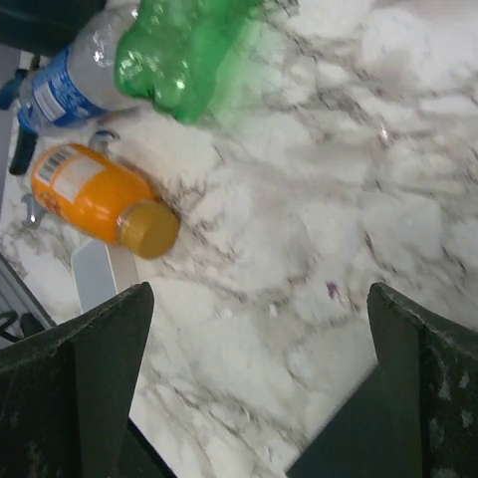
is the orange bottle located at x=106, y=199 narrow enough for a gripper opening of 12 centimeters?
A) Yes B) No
A
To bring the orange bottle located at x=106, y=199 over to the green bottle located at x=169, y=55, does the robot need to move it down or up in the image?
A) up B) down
A
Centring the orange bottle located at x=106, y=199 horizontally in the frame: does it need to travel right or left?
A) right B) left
A
